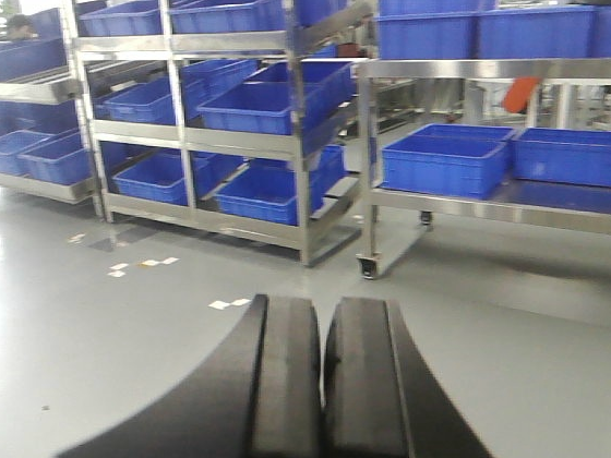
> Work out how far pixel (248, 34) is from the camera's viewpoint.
206.6 cm.
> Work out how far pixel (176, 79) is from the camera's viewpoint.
231.1 cm.
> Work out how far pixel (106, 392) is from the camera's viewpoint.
155.5 cm.
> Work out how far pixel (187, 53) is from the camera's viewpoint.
224.1 cm.
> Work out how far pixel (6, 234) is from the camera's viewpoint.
275.3 cm.
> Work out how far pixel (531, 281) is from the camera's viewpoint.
207.2 cm.
